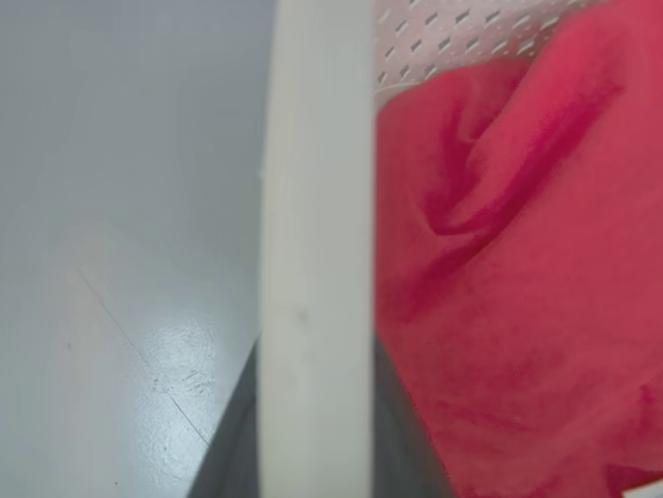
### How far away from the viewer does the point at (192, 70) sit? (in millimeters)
Its depth is about 169mm.

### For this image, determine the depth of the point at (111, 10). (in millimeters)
Depth: 167mm.

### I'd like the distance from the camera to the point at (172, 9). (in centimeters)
Maybe 16.6cm.

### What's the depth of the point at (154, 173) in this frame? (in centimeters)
It's about 16.8cm away.

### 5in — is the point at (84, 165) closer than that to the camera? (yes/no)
no

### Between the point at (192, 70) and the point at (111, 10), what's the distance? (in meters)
roughly 0.042m

